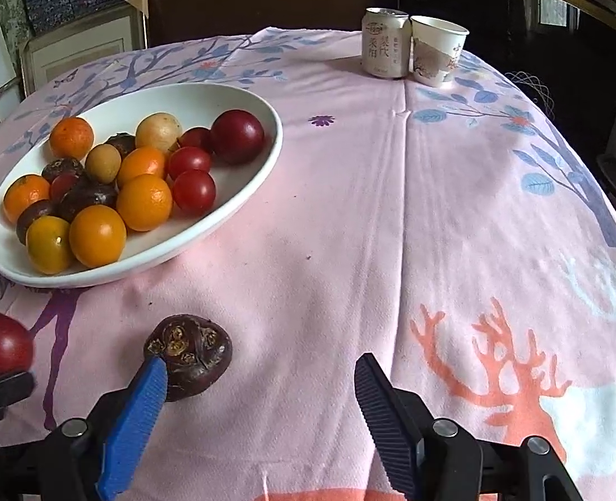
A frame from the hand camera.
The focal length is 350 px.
Could you estimate how far point (395, 271) is from the camera (millimetres)? Answer: 196 millimeters
Is point (439, 216) nearer the camera than the drink can at (384, 42), or is it the reverse? Answer: point (439, 216)
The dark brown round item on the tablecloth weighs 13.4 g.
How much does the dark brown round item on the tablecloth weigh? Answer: It weighs 13.4 g.
Is distance camera to point (318, 42) smaller than 900 millimeters? Answer: yes
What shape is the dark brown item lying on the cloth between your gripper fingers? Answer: It is roughly round, like a slightly flattened ball.
The paper cup at (436, 51) and the pink tablecloth at (372, 225): which one is nearer to the camera? Answer: the pink tablecloth
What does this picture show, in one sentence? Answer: It shows my gripper over a pink patterned tablecloth with a bowl of colourful fruit, a dark brown round item, and a can and cup in the background.
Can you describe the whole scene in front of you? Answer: A table is covered with a pink cloth printed with branches, leaves and antlers, and a white bowl of mixed small fruits sits on the left. A dark, shiny brown round item lies on the cloth near my gripper, and part of something red and round shows at the left edge. A can and a paper cup stand together at the far end of the table.
